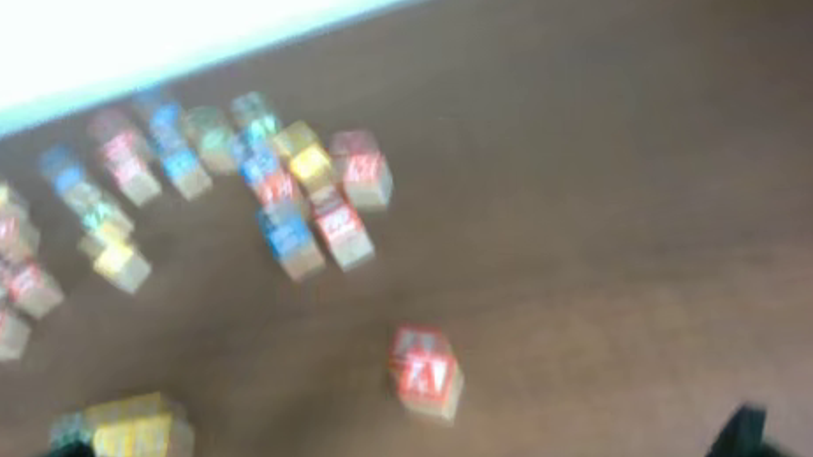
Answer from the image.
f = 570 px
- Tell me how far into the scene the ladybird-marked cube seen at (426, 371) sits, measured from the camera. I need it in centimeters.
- about 34.2 centimeters
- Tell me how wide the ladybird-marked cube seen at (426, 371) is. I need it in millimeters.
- about 47 millimeters
